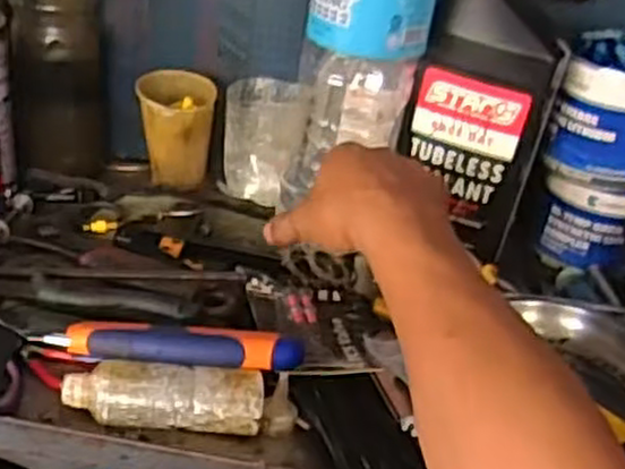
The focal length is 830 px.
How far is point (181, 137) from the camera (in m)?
0.719
